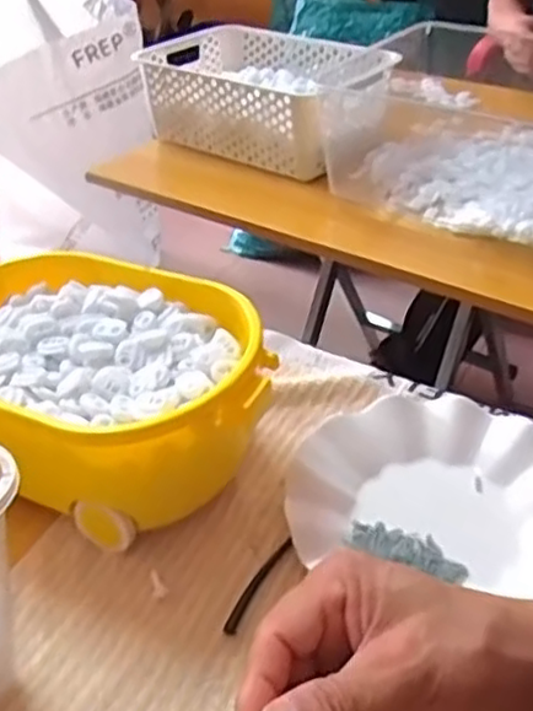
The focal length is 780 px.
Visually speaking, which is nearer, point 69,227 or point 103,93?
point 103,93

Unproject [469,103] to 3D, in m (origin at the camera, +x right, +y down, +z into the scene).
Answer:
(0.304, -0.377, 1.142)

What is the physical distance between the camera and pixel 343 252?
804mm

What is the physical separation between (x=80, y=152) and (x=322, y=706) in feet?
4.16

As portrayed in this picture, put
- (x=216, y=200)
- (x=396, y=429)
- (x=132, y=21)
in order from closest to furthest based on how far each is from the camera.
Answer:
1. (x=396, y=429)
2. (x=216, y=200)
3. (x=132, y=21)

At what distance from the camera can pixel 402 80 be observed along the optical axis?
1.22 metres

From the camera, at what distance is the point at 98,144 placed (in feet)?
4.61

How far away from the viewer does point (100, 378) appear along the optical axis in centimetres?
48.1

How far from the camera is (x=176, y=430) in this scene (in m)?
0.44

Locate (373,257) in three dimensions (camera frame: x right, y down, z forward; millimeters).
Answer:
(109, -100, 788)

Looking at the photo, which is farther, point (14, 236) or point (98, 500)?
point (14, 236)

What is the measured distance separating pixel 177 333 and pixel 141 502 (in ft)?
0.37

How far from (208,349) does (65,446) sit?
11.1cm

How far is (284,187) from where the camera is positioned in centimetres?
90.7

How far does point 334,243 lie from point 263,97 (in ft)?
0.68

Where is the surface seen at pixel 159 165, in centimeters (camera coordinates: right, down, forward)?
(-13.8, -24.4, 98.4)

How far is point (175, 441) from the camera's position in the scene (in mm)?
440

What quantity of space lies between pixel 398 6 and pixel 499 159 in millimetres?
720

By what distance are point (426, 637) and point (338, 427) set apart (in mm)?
236

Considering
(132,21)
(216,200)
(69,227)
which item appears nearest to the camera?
(216,200)

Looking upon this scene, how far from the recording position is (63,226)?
153.4 cm

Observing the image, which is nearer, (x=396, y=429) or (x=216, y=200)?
(x=396, y=429)

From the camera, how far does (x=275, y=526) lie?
0.49 m
